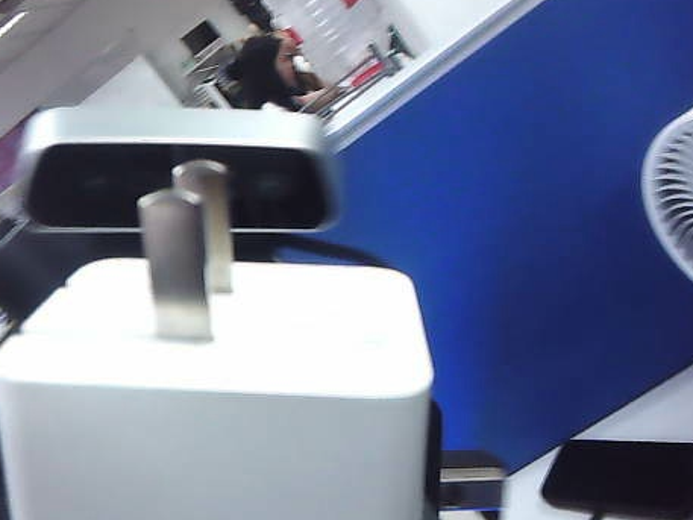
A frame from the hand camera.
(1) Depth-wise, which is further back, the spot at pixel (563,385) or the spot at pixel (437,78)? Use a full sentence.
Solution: Of the two, the spot at pixel (563,385) and the spot at pixel (437,78), the farther is the spot at pixel (563,385).
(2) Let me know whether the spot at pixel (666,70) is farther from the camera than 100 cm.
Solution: No.
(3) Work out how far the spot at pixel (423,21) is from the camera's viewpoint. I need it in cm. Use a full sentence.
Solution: The distance from the camera to the spot at pixel (423,21) is 171.5 cm.
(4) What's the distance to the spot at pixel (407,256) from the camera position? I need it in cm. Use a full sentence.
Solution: The camera sees the spot at pixel (407,256) at a depth of 69.3 cm.
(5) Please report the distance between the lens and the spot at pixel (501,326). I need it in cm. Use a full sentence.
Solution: Relative to the camera, the spot at pixel (501,326) sits at a depth of 72.4 cm.
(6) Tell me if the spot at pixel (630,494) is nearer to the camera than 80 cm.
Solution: Yes.
